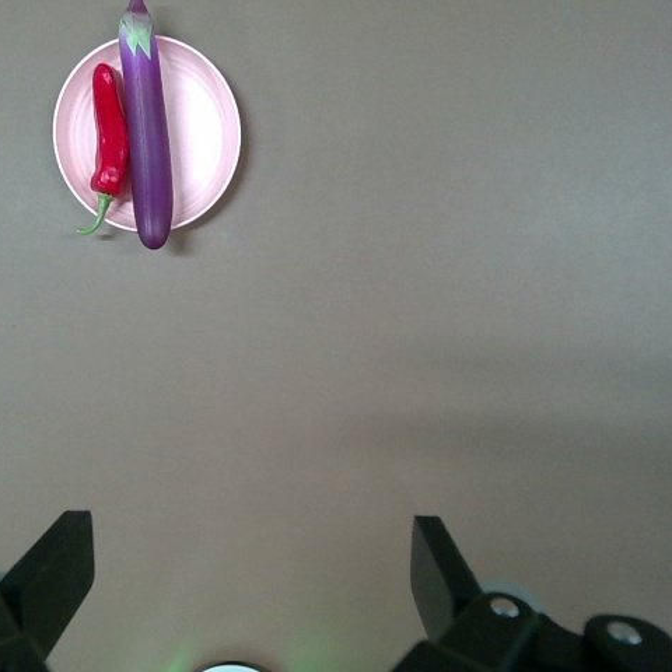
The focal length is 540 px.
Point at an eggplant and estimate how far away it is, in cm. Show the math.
Pixel: (140, 66)
Edges: (127, 125), (165, 122)
Span in the image = √((165 − 127)² + (125 − 122)²) = 38 px
Real span ≈ 3.7 cm
Distance from the camera = focal length × real span ÷ span in the image = 540 × 3.7 ÷ 38 = 52.6 cm
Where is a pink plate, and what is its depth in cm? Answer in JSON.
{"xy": [200, 104], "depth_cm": 57.2}
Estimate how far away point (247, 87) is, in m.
0.574
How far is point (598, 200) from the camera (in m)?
0.576
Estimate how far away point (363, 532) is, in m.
0.641
